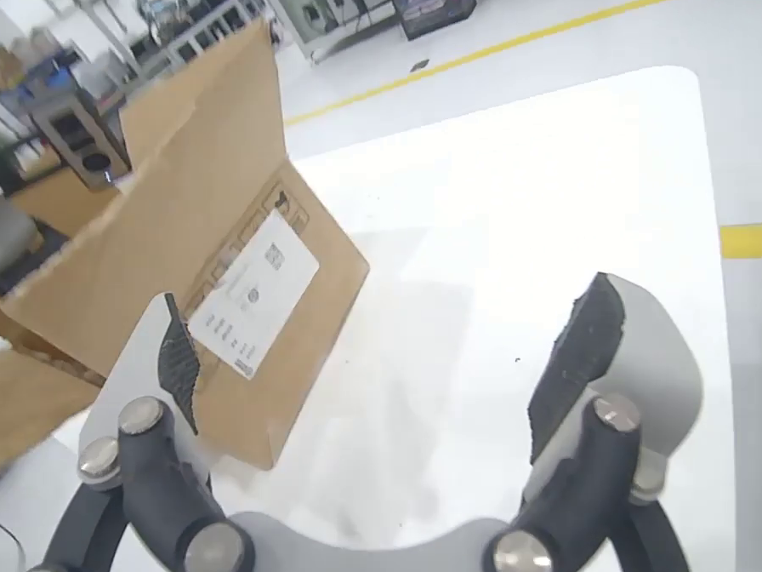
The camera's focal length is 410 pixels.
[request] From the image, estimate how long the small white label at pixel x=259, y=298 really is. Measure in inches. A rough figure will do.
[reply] Judging from the image, the small white label at pixel x=259, y=298 is about 5 in long.
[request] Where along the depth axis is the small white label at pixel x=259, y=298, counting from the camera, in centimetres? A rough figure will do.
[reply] Relative to the camera, the small white label at pixel x=259, y=298 sits at a depth of 35 cm.
